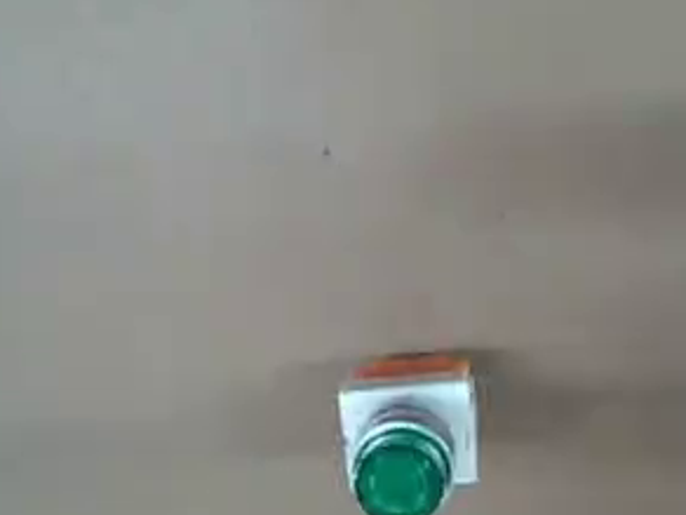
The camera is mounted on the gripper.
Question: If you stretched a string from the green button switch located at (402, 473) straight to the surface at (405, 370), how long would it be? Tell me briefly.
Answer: They're about 5.6 cm apart.

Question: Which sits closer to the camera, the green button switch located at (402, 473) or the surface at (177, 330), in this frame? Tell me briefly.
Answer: Closer: the green button switch located at (402, 473)

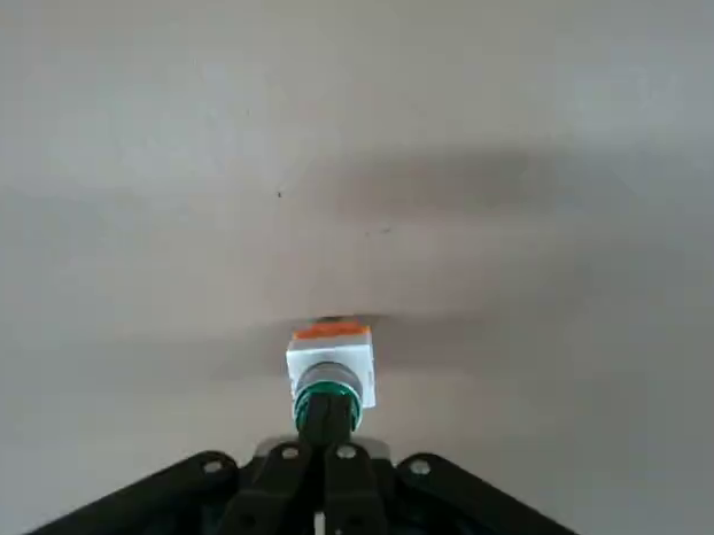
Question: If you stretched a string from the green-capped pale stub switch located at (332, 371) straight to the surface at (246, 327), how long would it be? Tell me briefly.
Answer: They're about 7.0 cm apart.

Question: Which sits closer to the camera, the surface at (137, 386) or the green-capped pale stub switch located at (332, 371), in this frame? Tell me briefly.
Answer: Closer: the green-capped pale stub switch located at (332, 371)

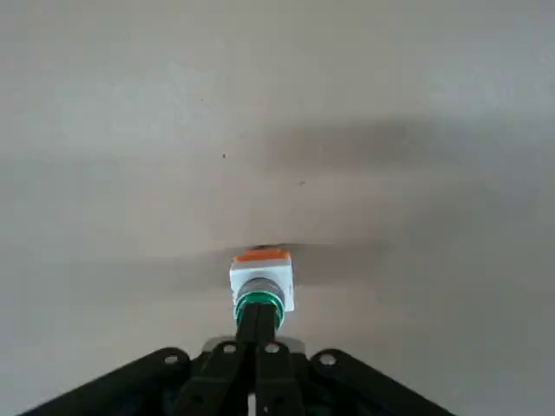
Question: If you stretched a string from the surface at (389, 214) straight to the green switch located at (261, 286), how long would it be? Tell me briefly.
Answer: They're about 10.6 cm apart.

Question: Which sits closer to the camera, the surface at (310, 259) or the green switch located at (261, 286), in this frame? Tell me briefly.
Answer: Closer: the green switch located at (261, 286)

